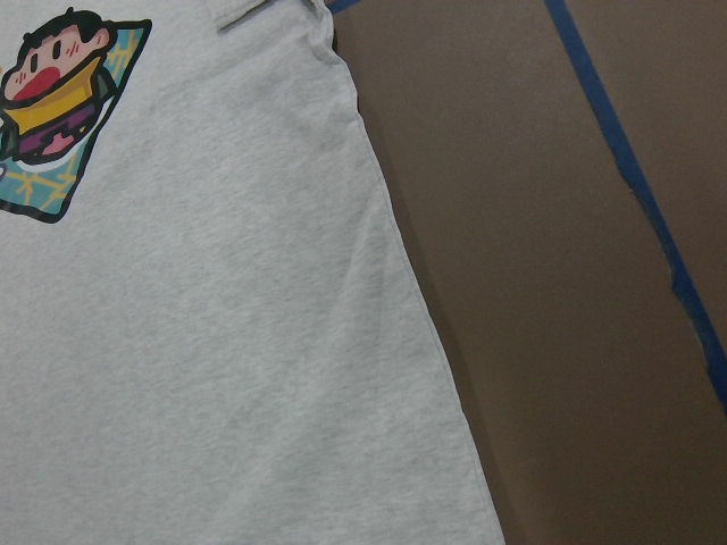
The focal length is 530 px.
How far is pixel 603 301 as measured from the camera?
0.263 m

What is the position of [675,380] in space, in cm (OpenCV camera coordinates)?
(14.4, 5.1, 24.4)

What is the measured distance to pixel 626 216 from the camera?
27.0 cm

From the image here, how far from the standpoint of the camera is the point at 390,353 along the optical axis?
294 millimetres

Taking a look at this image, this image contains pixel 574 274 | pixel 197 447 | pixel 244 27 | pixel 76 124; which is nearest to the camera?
pixel 574 274

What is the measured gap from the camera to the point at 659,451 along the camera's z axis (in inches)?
9.41

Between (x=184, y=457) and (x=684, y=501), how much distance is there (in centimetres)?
26.9

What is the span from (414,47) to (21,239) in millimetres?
342

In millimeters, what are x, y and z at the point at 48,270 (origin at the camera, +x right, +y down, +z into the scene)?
(-243, 0, 403)

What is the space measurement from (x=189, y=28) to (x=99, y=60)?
0.092m

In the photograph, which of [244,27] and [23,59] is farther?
[23,59]

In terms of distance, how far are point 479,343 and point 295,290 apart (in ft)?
0.382

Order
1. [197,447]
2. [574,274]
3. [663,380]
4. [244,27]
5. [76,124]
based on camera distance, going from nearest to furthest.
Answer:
[663,380]
[574,274]
[197,447]
[244,27]
[76,124]

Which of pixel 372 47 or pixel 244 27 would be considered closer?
pixel 372 47

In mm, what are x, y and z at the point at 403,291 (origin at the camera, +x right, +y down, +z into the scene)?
(22, 12, 297)

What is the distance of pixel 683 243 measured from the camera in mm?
257

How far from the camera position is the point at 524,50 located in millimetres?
313

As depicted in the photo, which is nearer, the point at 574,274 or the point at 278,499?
the point at 574,274

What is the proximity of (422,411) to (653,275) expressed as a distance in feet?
0.440

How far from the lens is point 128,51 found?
0.436m

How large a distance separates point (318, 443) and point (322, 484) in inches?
0.84

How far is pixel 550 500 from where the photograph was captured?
0.249 metres

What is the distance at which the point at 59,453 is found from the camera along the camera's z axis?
0.356 meters
